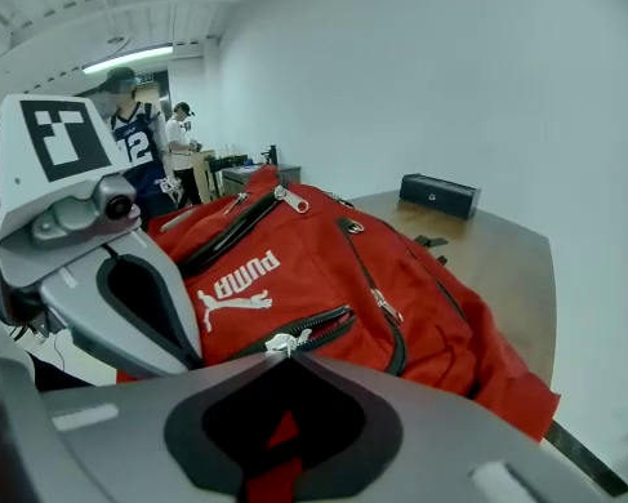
point (221,111) z-depth	2888 millimetres
point (455,240) z-depth	404 millimetres
the black zip at (323,328) z-depth	139 millimetres
